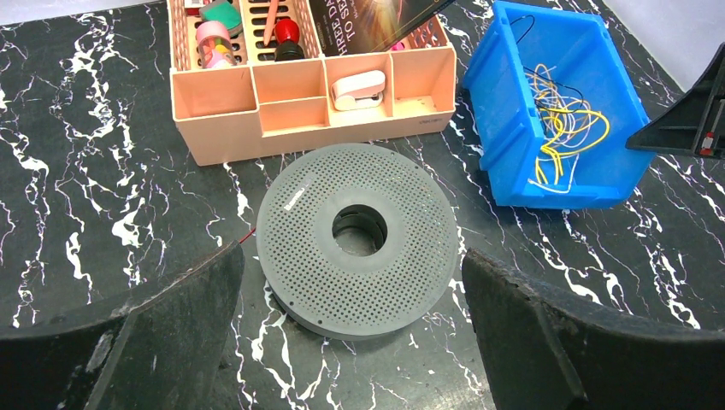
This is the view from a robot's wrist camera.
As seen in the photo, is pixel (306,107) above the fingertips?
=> Yes.
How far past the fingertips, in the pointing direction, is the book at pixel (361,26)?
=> 0.372 metres along the approach axis.
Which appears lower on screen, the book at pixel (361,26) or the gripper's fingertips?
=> In the picture, the gripper's fingertips appear lower than the book at pixel (361,26).
